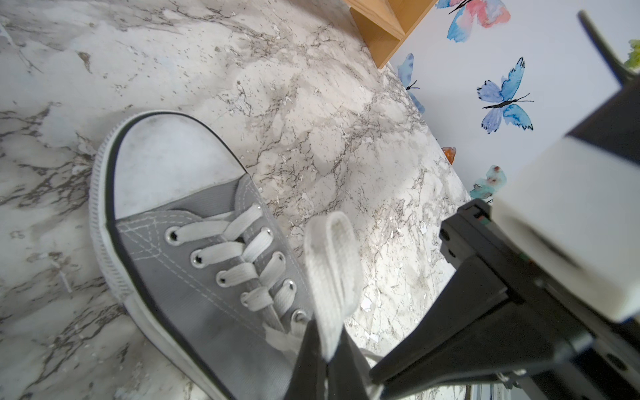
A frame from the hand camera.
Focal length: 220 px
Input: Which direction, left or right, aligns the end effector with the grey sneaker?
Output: left
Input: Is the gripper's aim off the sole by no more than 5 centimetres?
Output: no
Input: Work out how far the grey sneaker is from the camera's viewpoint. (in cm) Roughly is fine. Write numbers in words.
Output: twelve centimetres
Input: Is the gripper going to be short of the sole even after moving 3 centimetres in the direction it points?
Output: no
